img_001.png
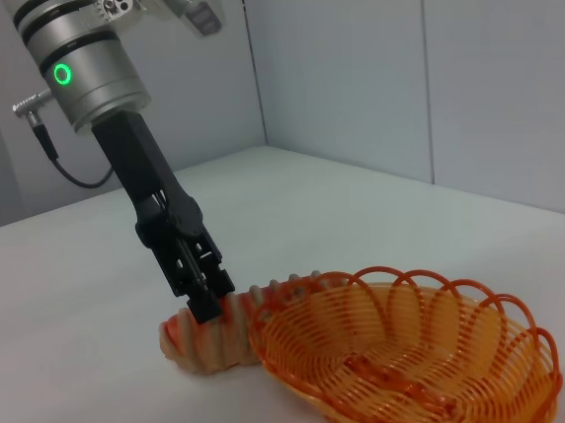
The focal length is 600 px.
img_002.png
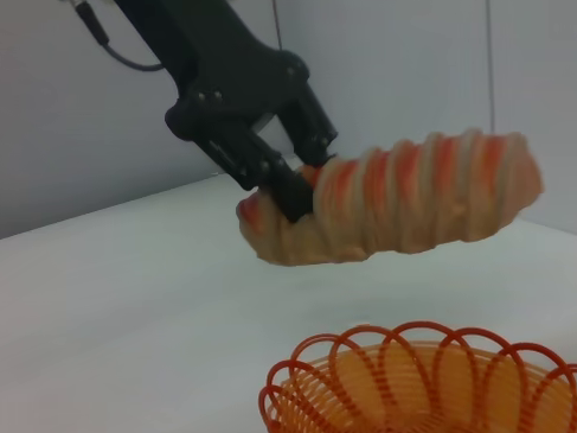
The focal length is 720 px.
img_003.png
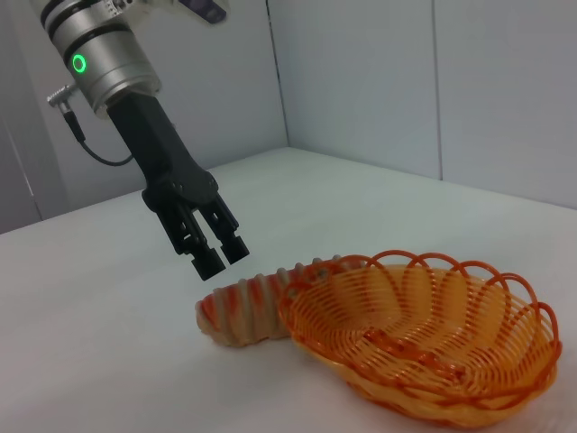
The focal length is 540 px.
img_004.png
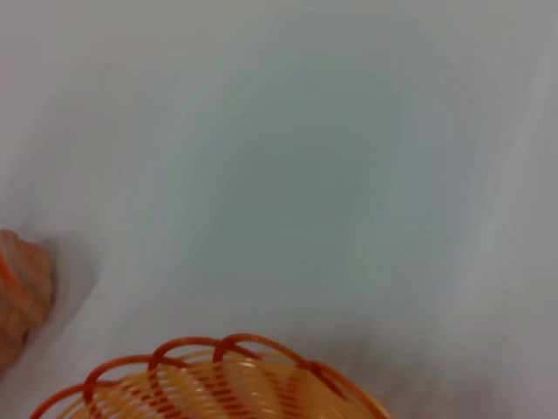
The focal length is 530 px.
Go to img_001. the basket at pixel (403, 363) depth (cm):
38
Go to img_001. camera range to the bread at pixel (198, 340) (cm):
42
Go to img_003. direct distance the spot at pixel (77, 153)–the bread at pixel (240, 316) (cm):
60
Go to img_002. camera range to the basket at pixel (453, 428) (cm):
38
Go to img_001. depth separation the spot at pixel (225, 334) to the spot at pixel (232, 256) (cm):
20
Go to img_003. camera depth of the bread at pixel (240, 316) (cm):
42
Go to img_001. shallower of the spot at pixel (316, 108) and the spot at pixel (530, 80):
spot at pixel (530, 80)
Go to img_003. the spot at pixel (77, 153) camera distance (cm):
90
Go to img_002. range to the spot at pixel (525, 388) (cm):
36
